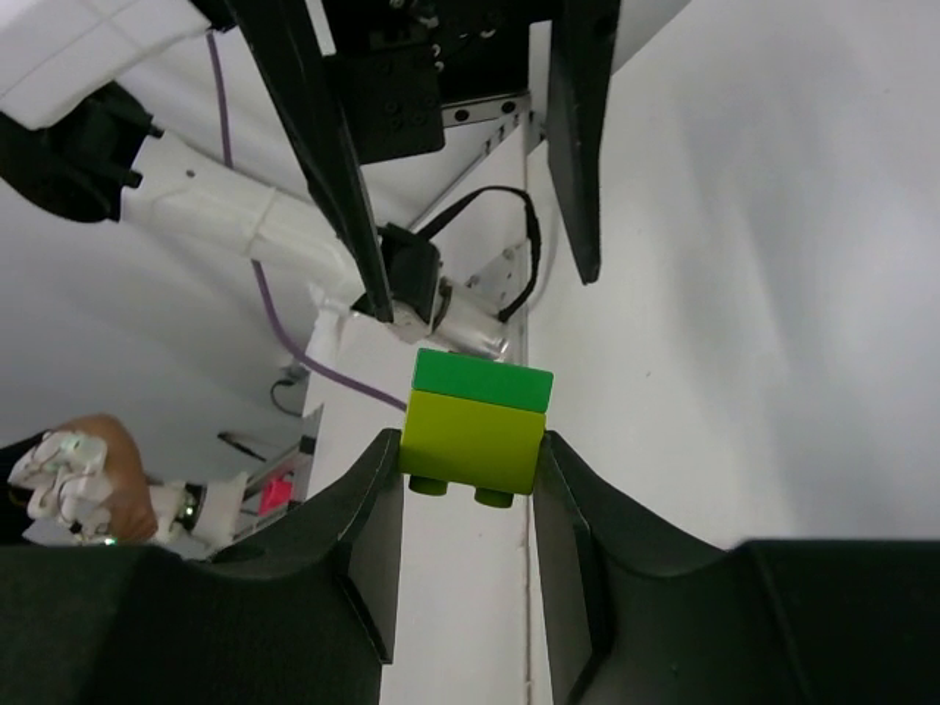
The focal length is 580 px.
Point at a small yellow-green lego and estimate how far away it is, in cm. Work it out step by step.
Location: (475, 422)
Endpoints: (406, 417), (540, 443)
Span in pixels = sqrt((540 - 406)^2 + (443 - 417)^2) = 136 px
Real span ≈ 3.1 cm
Depth = focal length * real span / span in pixels = 580 * 3.1 / 136 = 13.2 cm
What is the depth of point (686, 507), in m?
0.36
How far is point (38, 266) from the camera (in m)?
1.18
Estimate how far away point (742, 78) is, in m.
0.46
